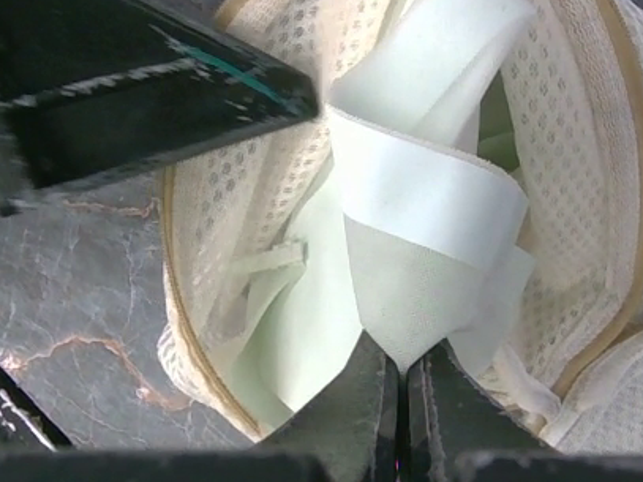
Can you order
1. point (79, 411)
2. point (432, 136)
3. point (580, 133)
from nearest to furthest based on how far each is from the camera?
1. point (432, 136)
2. point (580, 133)
3. point (79, 411)

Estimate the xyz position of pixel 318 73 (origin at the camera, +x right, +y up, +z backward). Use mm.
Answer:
(0, 46, -191)

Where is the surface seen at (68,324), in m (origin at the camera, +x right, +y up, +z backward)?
(-0.113, -0.038, -0.329)

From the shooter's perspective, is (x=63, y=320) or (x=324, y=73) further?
(x=63, y=320)

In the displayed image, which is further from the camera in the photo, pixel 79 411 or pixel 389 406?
pixel 79 411

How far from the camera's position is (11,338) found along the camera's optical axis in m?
0.34

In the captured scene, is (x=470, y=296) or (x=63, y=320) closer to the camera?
(x=470, y=296)

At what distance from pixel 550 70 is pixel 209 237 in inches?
3.88

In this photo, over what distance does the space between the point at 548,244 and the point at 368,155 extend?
0.07 m

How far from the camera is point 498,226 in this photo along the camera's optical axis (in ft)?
0.36

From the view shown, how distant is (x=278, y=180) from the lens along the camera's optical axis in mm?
193

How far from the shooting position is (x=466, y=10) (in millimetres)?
119

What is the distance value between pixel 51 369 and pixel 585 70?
27.5 cm

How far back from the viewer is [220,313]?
18.8 centimetres

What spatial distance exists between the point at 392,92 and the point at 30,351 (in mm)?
272

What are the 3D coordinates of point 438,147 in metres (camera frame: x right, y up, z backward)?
(0.019, 0.015, -0.110)

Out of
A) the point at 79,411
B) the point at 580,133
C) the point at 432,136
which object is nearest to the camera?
the point at 432,136

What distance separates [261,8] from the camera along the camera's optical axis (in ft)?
0.61

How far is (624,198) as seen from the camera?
161mm

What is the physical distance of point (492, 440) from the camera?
7.9cm

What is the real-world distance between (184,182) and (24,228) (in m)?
0.18

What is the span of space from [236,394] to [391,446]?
11.0cm

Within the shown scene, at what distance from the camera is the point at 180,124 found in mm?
186
